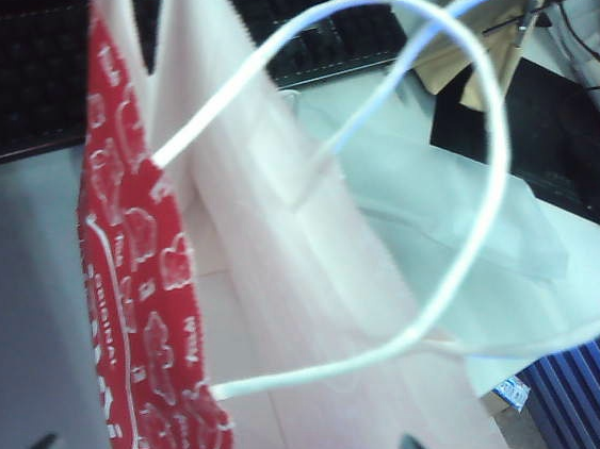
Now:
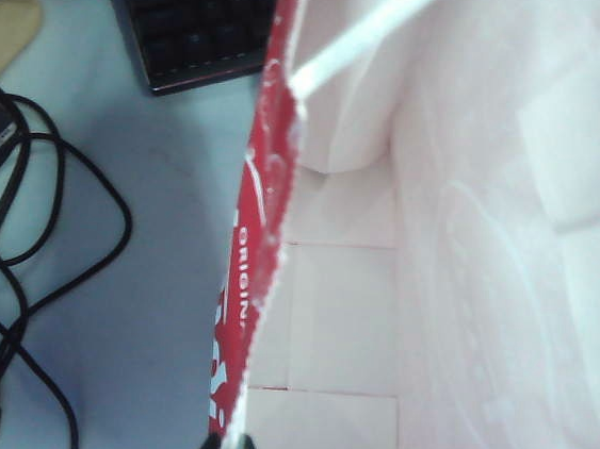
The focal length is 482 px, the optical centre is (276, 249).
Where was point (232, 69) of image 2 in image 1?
[53, 142]
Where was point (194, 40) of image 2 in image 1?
[14, 120]
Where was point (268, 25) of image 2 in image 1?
[82, 106]
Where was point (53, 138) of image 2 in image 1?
out of view
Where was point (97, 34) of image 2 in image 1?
out of view
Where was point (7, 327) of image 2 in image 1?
out of view
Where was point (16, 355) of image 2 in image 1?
out of view
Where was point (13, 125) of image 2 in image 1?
out of view
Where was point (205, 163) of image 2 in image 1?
[31, 224]
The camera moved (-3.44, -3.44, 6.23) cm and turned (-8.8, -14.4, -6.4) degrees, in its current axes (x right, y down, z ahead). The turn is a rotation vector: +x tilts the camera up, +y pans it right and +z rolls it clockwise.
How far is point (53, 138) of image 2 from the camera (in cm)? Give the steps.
In image 1: out of view, so can't triangulate
Depth by eye: about 33.3 cm
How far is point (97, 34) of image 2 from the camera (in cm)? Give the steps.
In image 1: out of view, so can't triangulate
Depth by eye: about 35.3 cm
